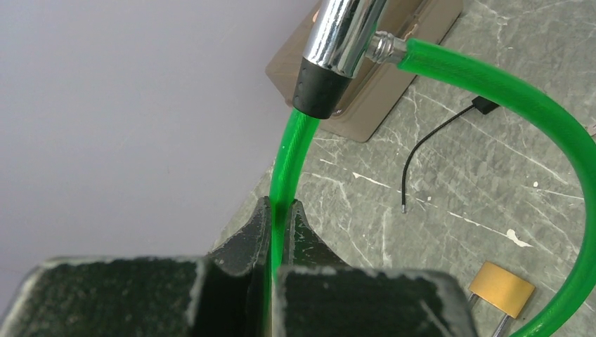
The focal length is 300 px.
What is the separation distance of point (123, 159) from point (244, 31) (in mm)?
394

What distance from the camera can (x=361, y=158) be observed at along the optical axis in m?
0.644

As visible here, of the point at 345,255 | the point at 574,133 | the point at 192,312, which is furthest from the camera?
the point at 345,255

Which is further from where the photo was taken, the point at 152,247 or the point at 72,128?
the point at 152,247

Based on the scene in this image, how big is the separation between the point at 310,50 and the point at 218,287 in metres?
0.093

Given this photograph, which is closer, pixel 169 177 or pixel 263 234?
pixel 263 234

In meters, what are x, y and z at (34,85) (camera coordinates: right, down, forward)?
(-0.466, -0.151, 0.533)

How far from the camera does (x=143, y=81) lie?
622mm

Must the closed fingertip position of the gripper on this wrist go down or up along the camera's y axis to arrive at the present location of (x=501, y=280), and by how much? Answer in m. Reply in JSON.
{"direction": "down", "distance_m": 0.117}

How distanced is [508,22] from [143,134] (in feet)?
2.549

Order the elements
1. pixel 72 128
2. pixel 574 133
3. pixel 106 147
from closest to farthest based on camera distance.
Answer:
pixel 574 133
pixel 72 128
pixel 106 147

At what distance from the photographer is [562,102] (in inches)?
17.66

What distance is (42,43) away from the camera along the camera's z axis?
522 millimetres

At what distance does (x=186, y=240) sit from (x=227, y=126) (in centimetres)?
30.9

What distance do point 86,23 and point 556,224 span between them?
31.53 inches

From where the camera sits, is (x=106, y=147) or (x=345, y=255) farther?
(x=106, y=147)

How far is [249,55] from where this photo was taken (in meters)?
0.727

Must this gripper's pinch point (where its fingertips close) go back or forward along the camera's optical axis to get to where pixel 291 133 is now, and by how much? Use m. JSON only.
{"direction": "back", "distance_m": 0.023}

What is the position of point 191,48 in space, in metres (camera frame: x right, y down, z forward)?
(-0.229, -0.263, 0.653)

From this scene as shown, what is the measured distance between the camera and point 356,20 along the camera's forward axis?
0.341ft

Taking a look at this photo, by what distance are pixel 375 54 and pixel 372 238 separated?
0.455m

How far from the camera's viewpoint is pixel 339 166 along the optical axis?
673 millimetres

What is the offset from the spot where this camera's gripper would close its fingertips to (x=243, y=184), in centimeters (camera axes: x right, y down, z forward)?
(-13.9, 2.0, 67.0)

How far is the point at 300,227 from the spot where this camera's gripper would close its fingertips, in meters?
0.047

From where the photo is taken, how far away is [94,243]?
0.659m

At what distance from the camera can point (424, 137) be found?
56.7 cm

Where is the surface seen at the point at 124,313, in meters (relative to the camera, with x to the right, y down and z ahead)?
(-0.018, 0.015, 0.031)
